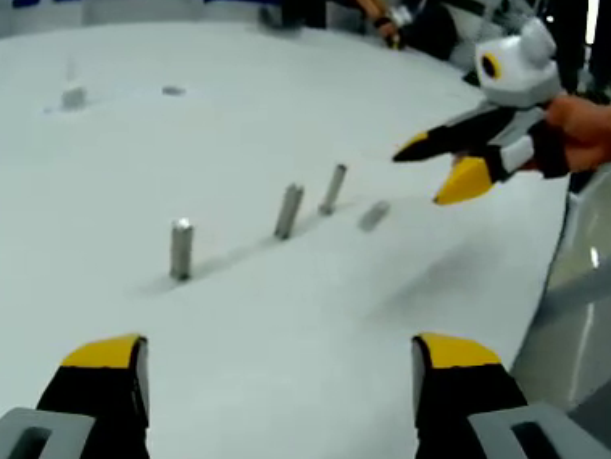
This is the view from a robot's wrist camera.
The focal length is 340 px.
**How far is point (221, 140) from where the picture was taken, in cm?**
42.5 cm.

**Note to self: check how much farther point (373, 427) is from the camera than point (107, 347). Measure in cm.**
12.5 cm.

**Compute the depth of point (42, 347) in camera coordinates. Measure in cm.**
17.7 cm.

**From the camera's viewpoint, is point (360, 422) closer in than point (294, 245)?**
Yes.

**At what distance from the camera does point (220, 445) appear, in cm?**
17.7 cm.

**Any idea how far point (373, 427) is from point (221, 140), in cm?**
37.0 cm.

